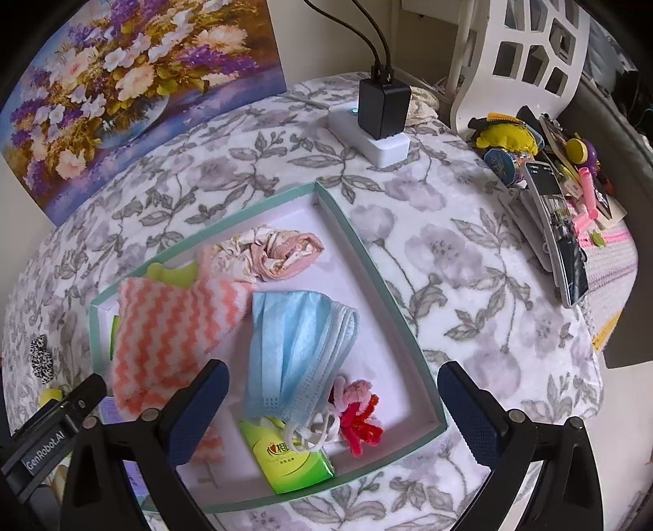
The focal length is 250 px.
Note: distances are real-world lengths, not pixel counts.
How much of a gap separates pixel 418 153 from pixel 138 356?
1.148 feet

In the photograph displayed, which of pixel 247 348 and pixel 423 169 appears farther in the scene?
pixel 423 169

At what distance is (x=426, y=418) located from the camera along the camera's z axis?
0.525ft

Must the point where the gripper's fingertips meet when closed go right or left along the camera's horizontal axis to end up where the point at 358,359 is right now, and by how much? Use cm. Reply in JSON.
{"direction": "right", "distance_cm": 2.0}

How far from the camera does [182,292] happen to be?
0.595 ft

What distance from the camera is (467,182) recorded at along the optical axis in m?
0.246

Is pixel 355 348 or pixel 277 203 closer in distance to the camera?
pixel 355 348

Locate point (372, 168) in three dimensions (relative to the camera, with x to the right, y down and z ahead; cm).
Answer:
(4.6, -13.4, 25.6)

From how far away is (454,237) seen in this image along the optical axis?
0.220m

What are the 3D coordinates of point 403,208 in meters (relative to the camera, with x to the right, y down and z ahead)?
(0.073, -0.079, 0.234)

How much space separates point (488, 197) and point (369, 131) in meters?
0.157

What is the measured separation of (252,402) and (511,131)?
0.408 metres

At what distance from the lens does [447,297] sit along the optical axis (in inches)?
7.82

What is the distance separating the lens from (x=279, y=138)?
0.280 meters

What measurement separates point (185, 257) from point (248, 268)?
3.30 inches

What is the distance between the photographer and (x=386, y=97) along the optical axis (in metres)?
0.181

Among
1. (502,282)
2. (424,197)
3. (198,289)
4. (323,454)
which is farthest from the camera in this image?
(424,197)

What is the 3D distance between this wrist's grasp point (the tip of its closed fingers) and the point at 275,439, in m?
0.075

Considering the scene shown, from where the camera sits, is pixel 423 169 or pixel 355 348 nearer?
pixel 355 348

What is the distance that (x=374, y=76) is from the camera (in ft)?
0.581

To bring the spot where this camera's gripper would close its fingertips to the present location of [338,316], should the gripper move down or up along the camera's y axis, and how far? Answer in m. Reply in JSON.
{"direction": "up", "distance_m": 0.019}

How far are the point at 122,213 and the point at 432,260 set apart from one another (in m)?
0.399

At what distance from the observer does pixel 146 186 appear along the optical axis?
278 mm

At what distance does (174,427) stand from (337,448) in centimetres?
13.5

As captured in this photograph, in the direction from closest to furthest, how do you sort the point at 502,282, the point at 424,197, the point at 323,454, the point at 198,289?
the point at 323,454 → the point at 198,289 → the point at 502,282 → the point at 424,197

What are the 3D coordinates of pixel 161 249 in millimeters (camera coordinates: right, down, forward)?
(-191, -43, 234)

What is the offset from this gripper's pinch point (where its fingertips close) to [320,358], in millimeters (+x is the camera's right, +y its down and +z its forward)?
(-7, 6, 19)
